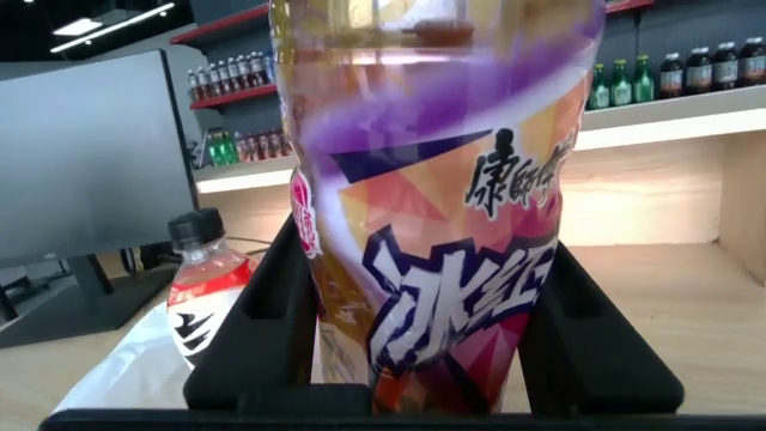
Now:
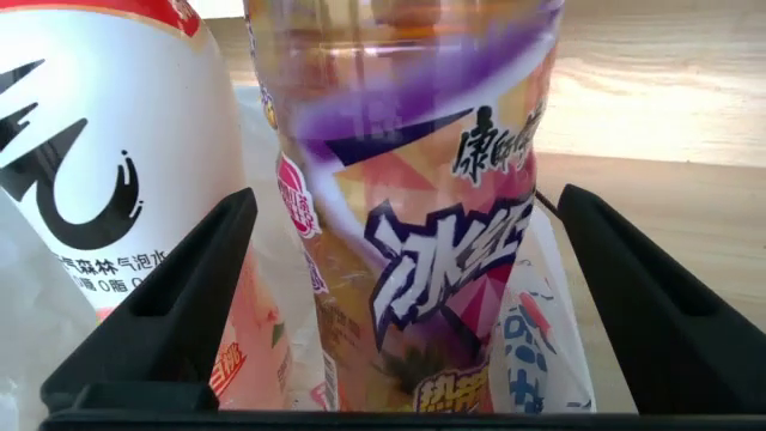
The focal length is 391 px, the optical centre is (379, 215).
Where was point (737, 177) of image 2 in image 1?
[664, 261]
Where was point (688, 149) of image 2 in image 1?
[624, 242]
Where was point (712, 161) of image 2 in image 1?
[645, 249]
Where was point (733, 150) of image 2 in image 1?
[657, 240]
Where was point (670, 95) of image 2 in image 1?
[597, 205]
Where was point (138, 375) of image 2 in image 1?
on the gripper
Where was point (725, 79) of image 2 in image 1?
[632, 191]
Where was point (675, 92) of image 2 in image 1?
[600, 203]
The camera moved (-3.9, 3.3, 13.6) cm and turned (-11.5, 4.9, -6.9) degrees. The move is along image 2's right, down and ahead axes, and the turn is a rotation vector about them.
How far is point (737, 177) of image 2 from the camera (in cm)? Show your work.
In image 1: (664, 261)
Lens distortion: small
Corrected for the turn = (664, 261) rotated by (11.5, -4.9, 6.9) degrees = (611, 212)
Shift in x = 611 - 737 = -126 px
Pixels from centre = 611 - 379 = 232 px
Depth = (focal length × move right - pixels from centre × move ahead) / shift = (391 × (-3.9) - 232 × 13.6) / (-126) = (-1524.9 - 3155.2) / (-126) = -4680.1 / (-126) = 37.1 cm
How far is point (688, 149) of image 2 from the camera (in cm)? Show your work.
In image 1: (624, 242)
Lens distortion: small
Corrected for the turn = (624, 242) rotated by (11.5, -4.9, 6.9) degrees = (579, 190)
Shift in x = 579 - 688 = -109 px
Pixels from centre = 579 - 379 = 200 px
Depth = (focal length × move right - pixels from centre × move ahead) / shift = (391 × (-3.9) - 200 × 13.6) / (-109) = (-1524.9 - 2720) / (-109) = -4244.9 / (-109) = 38.9 cm
